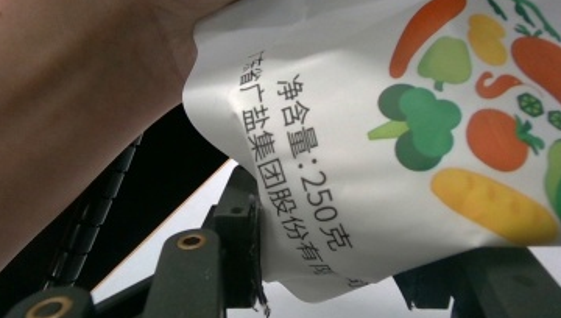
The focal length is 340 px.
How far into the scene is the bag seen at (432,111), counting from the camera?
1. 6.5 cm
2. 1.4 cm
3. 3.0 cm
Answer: 1
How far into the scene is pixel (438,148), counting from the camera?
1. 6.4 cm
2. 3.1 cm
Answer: 1
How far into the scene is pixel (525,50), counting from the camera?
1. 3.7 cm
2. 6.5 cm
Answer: 2
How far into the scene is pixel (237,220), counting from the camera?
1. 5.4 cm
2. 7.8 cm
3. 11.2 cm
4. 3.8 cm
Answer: 2
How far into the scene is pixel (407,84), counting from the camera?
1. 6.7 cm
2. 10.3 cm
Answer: 1
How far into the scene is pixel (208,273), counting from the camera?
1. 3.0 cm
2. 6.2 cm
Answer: 2
